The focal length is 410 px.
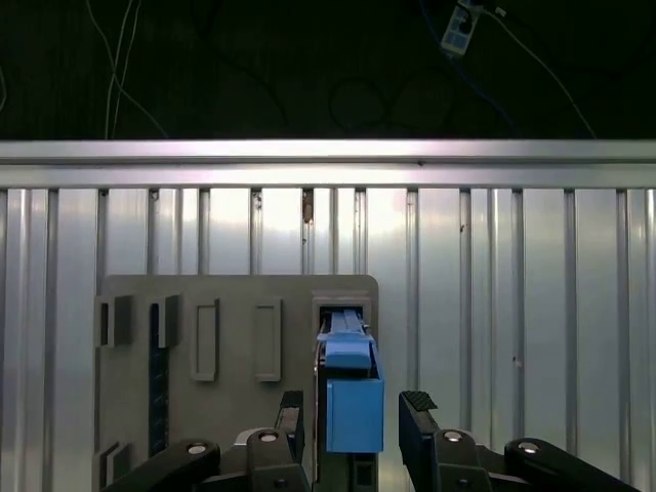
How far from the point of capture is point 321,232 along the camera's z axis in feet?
1.016

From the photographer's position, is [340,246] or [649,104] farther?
[649,104]

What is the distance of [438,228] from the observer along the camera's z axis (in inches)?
12.17

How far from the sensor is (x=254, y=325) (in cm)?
29.8

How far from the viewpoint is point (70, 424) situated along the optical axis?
0.308 m

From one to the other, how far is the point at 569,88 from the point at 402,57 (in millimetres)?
485

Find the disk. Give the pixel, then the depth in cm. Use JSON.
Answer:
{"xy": [355, 414], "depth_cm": 14.7}

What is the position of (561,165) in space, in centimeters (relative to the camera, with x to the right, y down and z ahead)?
(17.9, -6.6, 30.7)

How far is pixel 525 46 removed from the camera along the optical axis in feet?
3.767

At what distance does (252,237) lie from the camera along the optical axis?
12.31 inches

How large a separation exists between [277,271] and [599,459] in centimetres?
27.9

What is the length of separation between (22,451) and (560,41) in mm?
1445

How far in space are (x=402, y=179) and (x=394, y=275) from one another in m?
0.073

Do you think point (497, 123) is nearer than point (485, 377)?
No

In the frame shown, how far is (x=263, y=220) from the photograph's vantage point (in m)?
0.310

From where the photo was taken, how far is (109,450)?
28.8 cm

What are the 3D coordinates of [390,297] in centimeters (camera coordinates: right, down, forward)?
(4.8, 3.4, 30.7)
